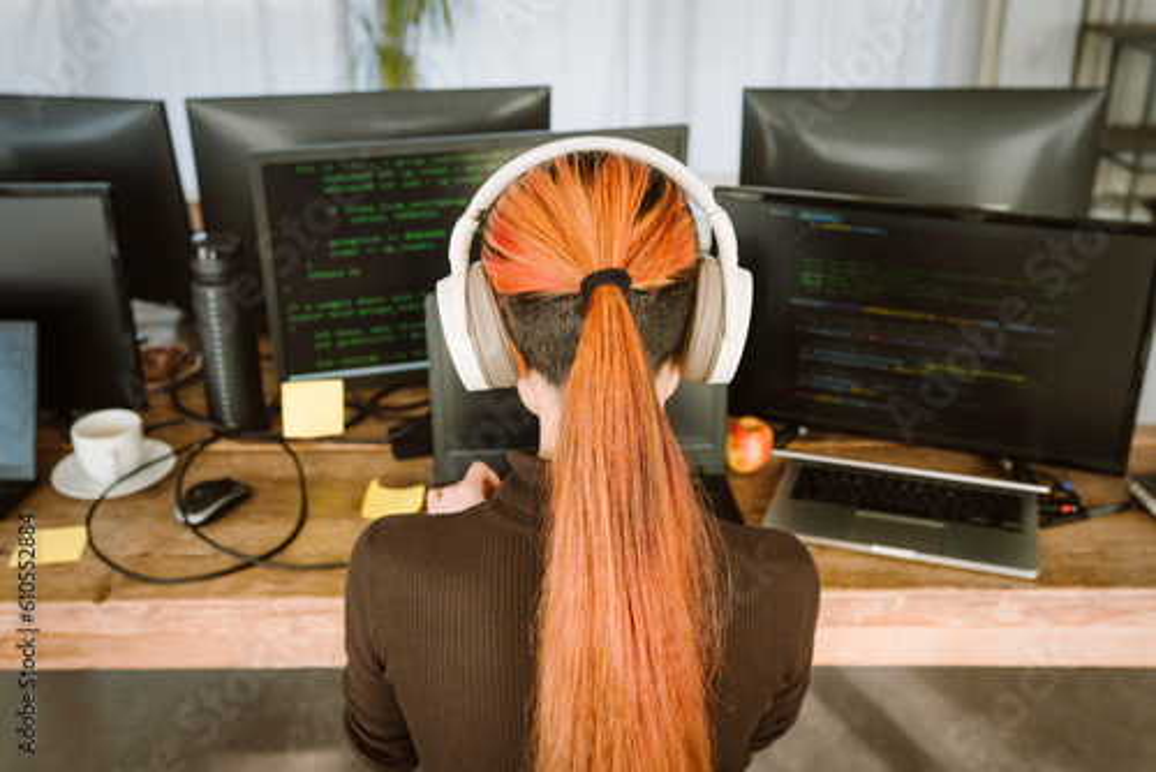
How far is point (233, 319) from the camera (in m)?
1.350
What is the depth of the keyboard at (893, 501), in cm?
123.2
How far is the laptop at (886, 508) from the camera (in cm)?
120.4
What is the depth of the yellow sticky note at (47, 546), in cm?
115.7
